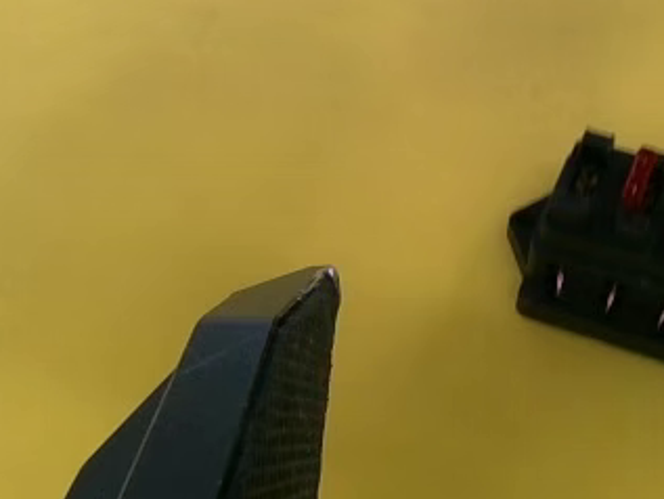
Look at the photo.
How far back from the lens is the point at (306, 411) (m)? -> 0.081 m
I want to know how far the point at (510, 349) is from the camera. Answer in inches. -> 7.9 in
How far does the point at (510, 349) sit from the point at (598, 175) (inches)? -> 1.9 in
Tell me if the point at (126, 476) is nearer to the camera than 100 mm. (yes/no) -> Yes
